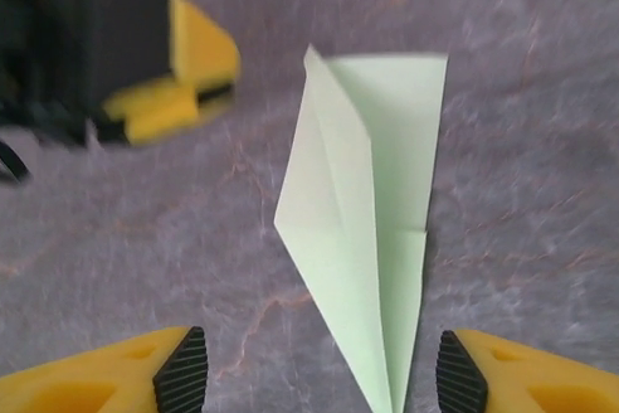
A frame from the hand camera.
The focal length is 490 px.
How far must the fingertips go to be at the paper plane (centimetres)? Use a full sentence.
The distance separating the paper plane from the fingertips is 16.1 centimetres.

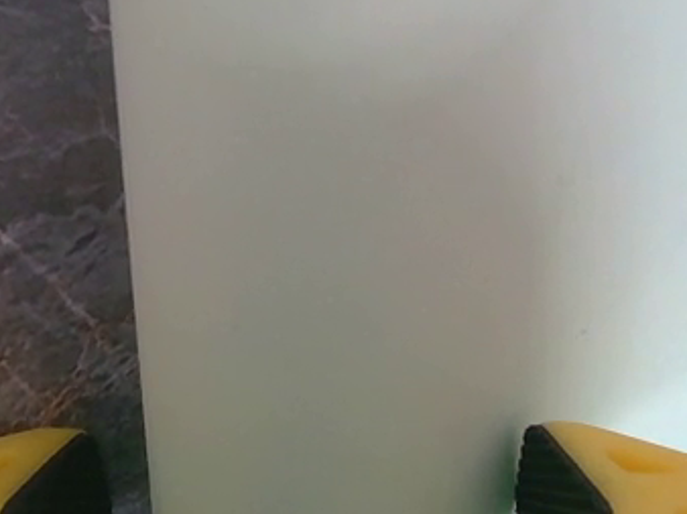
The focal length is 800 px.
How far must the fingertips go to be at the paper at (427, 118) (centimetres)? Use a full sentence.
The distance separating the paper from the fingertips is 4.2 centimetres.

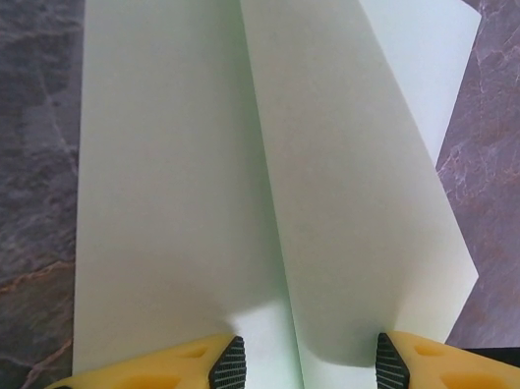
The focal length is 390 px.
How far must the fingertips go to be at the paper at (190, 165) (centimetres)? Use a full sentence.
The distance separating the paper at (190, 165) from the fingertips is 5.3 centimetres.

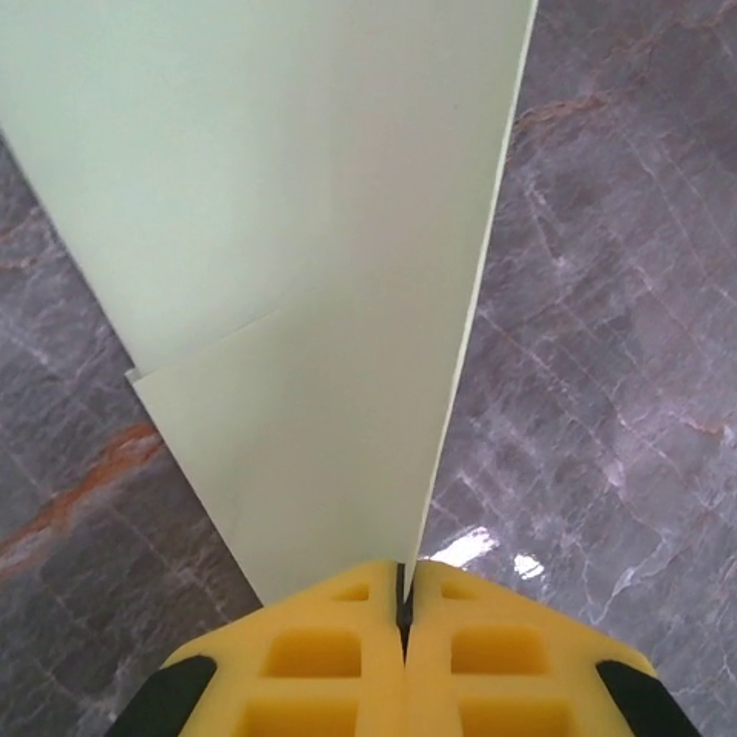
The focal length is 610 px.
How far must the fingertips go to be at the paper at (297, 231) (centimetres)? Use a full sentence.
The distance separating the paper at (297, 231) from the fingertips is 6.2 centimetres.

